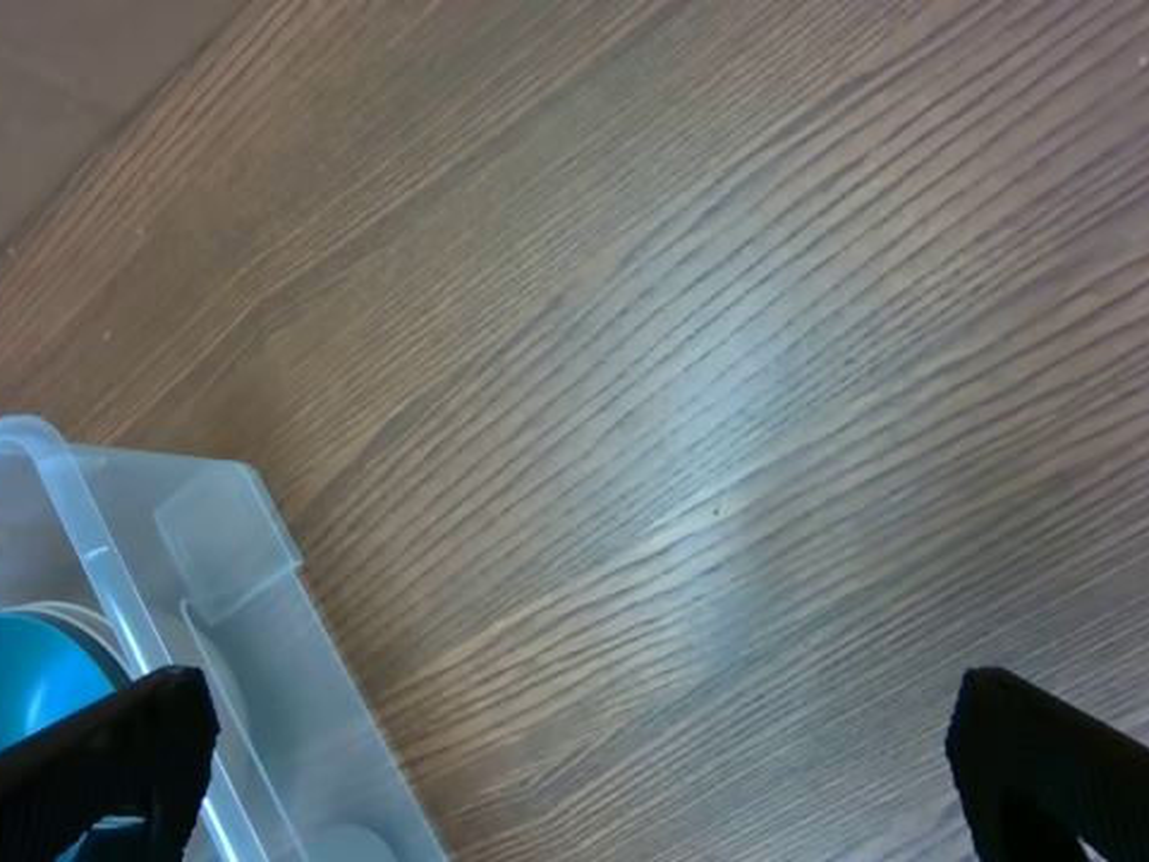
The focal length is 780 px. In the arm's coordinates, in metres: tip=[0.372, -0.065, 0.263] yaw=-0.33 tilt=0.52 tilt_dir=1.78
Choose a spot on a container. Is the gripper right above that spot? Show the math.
Container: at (10, 537)
Where the gripper would land: (739, 513)
Error right in the image ~ -0.339 m
Error up in the image ~ -0.018 m
Image right, in the arm's axes = (cos(yaw), sin(yaw)) = (cos(-0.33), sin(-0.33)) = (0.946, -0.324)
Image up, in the arm's axes = (-sin(yaw), cos(yaw)) = (0.324, 0.946)
Move = error right * image right + error up * image up = -0.339 * (0.946, -0.324) + (-0.018) * (0.324, 0.946) = (-0.327, 0.093) m
Goal = tip + move = (0.372, -0.065) + (-0.327, 0.093) = (0.045, 0.028) m
Distance to move = sqrt((-0.327)**2 + 0.093**2) = 0.340 m
Lined up (within 0.02 m)? 0.340 >= 0.02, so no
